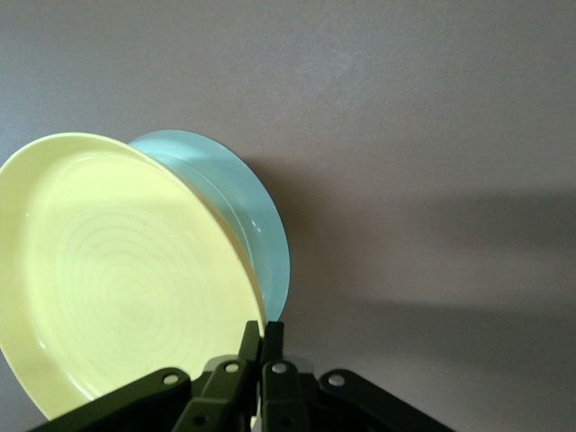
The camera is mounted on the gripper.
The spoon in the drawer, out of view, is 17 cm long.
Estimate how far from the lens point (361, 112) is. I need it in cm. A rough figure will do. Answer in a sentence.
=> The z-distance from the camera to point (361, 112) is 20 centimetres.
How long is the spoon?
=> 17 cm
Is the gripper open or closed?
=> closed or nearly closed
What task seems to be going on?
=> handling dishes
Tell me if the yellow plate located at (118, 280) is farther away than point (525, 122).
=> Yes
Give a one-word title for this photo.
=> Tableware
